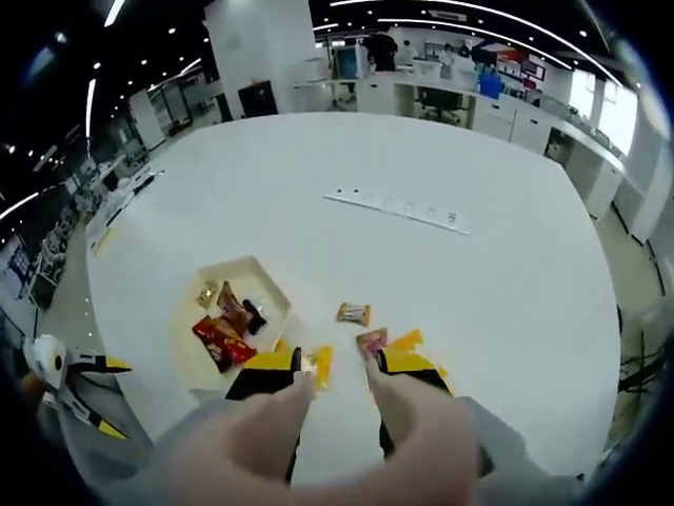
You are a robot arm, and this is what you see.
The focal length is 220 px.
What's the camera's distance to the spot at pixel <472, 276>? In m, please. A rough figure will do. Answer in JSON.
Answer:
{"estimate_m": 0.30}
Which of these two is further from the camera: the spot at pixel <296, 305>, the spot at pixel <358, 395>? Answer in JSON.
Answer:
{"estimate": "spot at pixel <296, 305>"}
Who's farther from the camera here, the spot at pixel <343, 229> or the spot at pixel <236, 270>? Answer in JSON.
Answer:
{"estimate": "spot at pixel <343, 229>"}
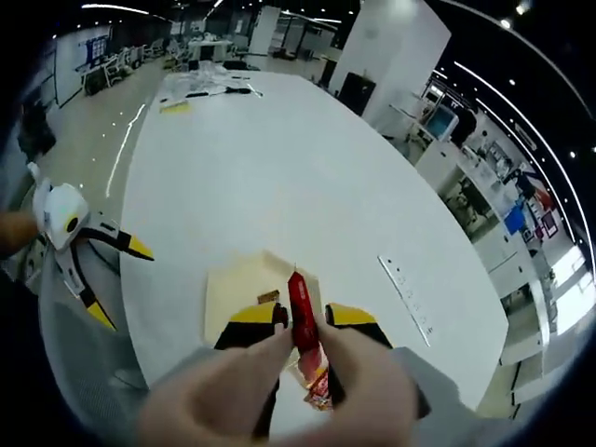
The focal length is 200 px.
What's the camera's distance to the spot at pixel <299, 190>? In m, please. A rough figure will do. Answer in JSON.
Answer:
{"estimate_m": 0.52}
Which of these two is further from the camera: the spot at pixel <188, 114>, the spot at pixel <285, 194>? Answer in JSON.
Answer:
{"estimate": "spot at pixel <188, 114>"}
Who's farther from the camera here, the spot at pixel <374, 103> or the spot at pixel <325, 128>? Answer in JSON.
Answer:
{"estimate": "spot at pixel <374, 103>"}
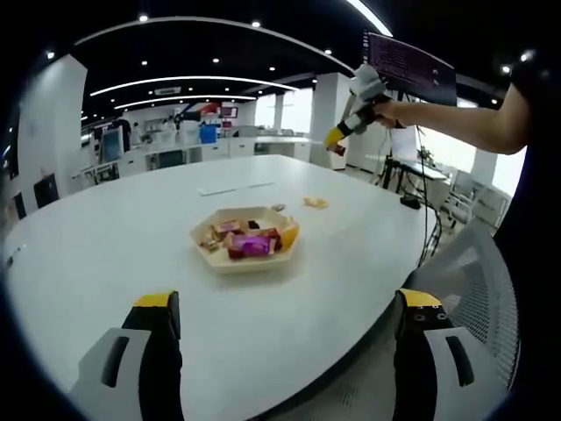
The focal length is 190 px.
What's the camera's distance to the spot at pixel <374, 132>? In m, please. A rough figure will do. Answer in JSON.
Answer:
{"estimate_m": 3.94}
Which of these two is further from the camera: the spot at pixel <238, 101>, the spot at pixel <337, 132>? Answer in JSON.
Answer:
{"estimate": "spot at pixel <238, 101>"}
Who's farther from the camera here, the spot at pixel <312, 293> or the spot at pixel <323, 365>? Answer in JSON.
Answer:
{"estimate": "spot at pixel <312, 293>"}
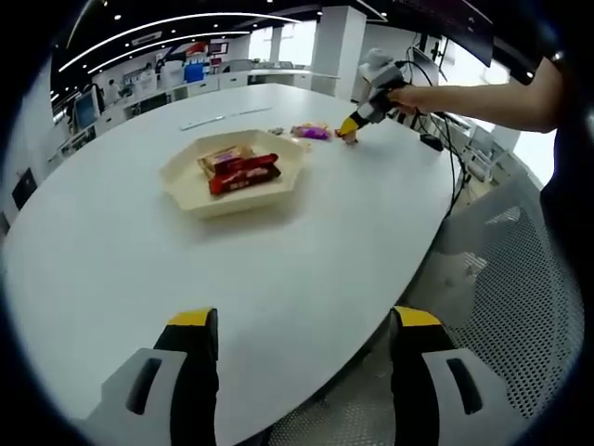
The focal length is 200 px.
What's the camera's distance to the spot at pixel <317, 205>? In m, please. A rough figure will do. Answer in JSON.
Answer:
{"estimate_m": 0.24}
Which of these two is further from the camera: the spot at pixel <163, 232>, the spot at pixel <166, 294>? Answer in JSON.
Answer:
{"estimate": "spot at pixel <163, 232>"}
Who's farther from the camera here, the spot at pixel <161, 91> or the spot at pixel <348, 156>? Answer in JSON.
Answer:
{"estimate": "spot at pixel <161, 91>"}
